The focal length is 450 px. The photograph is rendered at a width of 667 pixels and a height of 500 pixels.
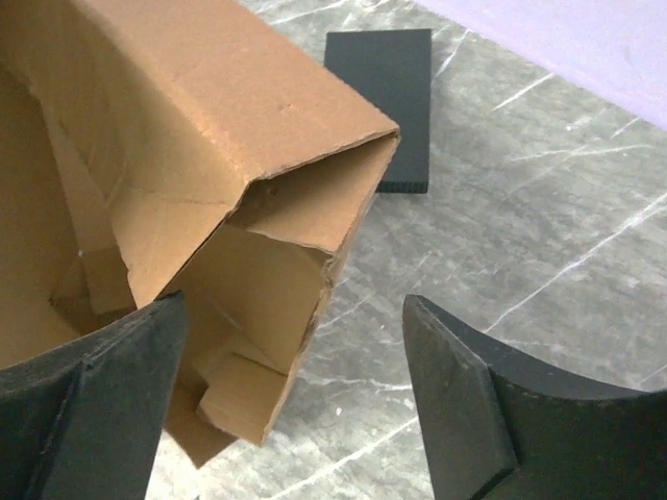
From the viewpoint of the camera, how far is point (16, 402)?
0.062 meters

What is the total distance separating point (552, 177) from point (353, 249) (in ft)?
0.593

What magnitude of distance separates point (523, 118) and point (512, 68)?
0.180 ft

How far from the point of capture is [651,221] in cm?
37.4

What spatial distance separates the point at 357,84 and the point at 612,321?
288 millimetres

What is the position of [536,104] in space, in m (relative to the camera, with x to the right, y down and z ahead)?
(0.183, -0.132, 0.416)

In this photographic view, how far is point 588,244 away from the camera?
37.5cm

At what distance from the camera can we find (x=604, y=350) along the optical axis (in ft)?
1.147

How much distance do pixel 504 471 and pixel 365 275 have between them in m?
0.315

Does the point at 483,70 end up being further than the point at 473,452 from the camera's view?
Yes

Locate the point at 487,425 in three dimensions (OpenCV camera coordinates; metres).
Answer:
(0.027, 0.031, 0.080)

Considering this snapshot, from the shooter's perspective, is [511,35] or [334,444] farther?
[511,35]

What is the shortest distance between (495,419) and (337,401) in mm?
299

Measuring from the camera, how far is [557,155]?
1.312ft

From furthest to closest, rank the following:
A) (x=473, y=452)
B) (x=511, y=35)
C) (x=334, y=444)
(x=511, y=35) → (x=334, y=444) → (x=473, y=452)

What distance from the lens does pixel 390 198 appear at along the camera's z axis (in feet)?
1.332

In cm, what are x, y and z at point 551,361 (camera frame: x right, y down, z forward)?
(16.6, 8.5, 35.1)

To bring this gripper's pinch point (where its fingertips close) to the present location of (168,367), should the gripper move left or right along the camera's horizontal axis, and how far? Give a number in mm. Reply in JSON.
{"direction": "left", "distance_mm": 35}

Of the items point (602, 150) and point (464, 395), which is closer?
point (464, 395)

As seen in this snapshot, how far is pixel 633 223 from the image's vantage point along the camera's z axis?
375 millimetres

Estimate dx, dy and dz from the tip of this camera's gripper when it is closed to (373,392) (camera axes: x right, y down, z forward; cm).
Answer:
(4.4, 9.4, 21.0)

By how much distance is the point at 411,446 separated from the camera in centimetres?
34.4

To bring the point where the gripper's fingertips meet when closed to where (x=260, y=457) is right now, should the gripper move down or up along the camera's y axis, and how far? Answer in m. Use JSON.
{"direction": "down", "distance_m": 0.146}

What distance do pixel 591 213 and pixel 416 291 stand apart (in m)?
0.158

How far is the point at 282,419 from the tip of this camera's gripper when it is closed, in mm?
243

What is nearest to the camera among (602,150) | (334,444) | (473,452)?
(473,452)

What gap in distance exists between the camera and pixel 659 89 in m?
0.379
